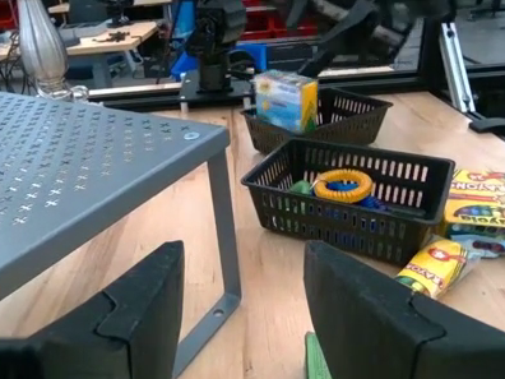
In the left-right direction, the crayon box at <286, 101> is displaced from the claw by 3.1 inches to the right.
The approach-axis offset between the TCP and the crayon box at <286, 101> is 15.2 inches.
